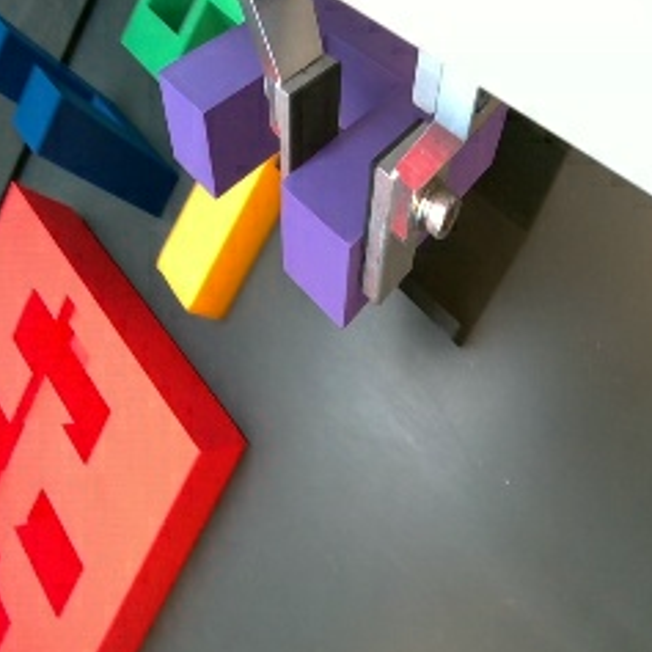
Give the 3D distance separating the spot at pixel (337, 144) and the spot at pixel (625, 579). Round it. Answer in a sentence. The spot at pixel (337, 144) and the spot at pixel (625, 579) are 20 cm apart.
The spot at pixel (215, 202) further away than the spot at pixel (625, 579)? yes
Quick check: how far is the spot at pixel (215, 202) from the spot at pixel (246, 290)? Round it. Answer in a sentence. The spot at pixel (246, 290) lies at a distance from the spot at pixel (215, 202) of about 5 cm.
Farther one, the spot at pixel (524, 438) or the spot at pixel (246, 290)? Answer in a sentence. Comparing the spot at pixel (524, 438) with the spot at pixel (246, 290), the object at greater depth is the spot at pixel (246, 290).
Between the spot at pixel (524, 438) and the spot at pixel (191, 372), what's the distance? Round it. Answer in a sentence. The distance separating the spot at pixel (524, 438) and the spot at pixel (191, 372) is roughly 21 cm.
